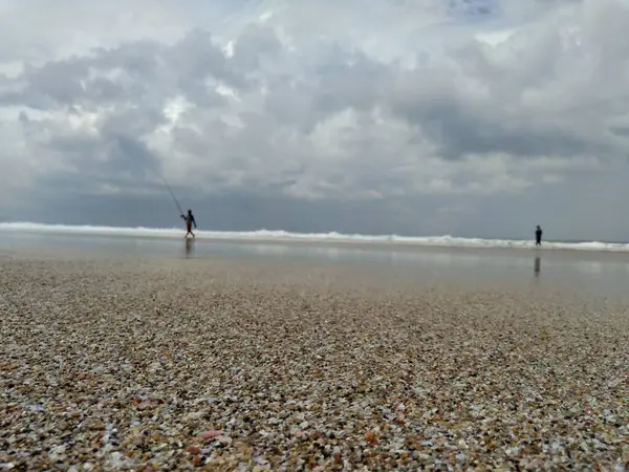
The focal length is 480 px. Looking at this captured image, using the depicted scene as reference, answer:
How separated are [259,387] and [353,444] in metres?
1.39

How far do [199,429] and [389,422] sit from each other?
1.48 m

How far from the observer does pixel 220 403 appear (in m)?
4.15

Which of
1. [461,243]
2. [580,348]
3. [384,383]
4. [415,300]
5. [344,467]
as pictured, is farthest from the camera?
[461,243]

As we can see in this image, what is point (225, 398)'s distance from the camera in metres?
4.29

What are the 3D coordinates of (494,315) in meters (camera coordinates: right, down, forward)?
(3.36, 1.48, 8.98)

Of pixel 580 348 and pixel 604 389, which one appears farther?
pixel 580 348

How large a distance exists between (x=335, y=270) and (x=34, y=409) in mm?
13823

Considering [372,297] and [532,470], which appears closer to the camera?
[532,470]

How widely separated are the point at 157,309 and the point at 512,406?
609 cm

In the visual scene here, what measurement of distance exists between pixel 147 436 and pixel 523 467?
2.62 meters

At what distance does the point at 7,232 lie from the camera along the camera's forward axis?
51.7 m

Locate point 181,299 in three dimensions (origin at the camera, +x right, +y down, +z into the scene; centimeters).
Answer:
(-265, 127, 962)

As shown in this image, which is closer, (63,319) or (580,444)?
(580,444)

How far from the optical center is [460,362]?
562cm

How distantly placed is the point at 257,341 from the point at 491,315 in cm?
482

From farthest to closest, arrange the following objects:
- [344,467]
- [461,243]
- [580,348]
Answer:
[461,243] > [580,348] > [344,467]

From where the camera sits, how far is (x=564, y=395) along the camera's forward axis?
4578mm

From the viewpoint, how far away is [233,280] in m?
13.1

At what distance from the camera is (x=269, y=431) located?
11.9 ft

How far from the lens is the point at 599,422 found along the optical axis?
3.95 metres

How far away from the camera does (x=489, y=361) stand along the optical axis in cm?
573

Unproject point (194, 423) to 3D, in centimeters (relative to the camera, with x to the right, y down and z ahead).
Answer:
(-93, 145, 373)
